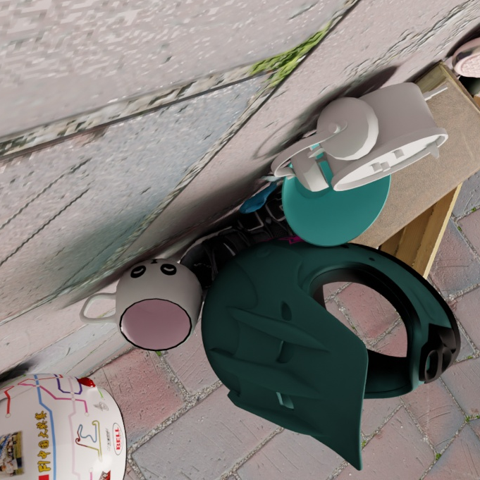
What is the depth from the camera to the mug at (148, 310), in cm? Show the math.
Edges: (80, 310), (201, 309)
Physical span parallel to the image plane ~ 12.5 cm
Apparent span = sqrt((201 - 80)**2 + (310 - 309)**2) = 121 px
Focal length ~ 650 px
Depth = focal length * physical span / apparent span = 650 * 12.5 / 121 = 67.1 cm
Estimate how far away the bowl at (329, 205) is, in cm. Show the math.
Edges: (281, 193), (388, 193)
Physical span parallel to the image plane ~ 10.6 cm
Apparent span = 388 - 281 = 107 px
Depth = focal length * physical span / apparent span = 650 * 10.6 / 107 = 64.4 cm
